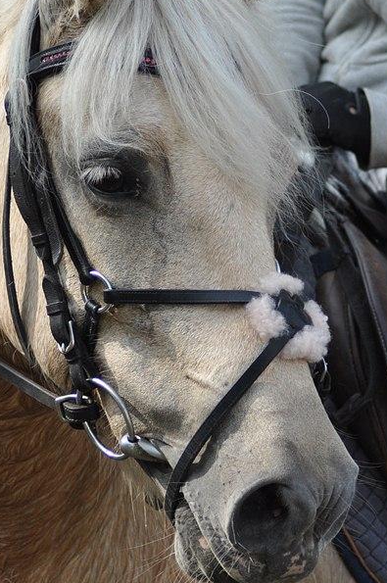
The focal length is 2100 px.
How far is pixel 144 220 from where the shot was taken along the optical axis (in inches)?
126

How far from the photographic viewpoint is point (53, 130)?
11.1ft

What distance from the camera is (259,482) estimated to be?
2.90 m

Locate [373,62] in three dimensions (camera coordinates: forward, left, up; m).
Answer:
(4.96, -0.43, 0.54)

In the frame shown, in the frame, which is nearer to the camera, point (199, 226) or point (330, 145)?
point (199, 226)

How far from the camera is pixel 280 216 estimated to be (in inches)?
147

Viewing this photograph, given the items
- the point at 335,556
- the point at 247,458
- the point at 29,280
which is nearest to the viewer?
the point at 247,458

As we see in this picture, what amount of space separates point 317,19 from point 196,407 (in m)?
2.50

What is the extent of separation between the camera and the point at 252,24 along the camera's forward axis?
3537mm

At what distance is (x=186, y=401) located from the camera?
3095mm

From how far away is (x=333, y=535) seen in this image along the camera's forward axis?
3.16 meters

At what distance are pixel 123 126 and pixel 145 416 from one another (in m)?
0.44

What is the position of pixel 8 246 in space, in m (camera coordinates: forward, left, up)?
(3.54, 0.31, 0.08)

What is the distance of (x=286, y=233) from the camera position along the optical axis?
146 inches

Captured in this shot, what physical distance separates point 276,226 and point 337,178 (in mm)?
1256

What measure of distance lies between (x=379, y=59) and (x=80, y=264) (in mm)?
1821

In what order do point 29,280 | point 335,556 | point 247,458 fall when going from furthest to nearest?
point 335,556 → point 29,280 → point 247,458

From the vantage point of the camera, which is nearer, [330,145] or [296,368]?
[296,368]

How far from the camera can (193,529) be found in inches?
125

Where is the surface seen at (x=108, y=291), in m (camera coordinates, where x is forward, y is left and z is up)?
(3.20, 0.13, 0.00)

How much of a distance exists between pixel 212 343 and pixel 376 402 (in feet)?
3.99

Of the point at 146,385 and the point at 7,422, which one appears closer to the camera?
the point at 146,385

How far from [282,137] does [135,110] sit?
1.17 ft
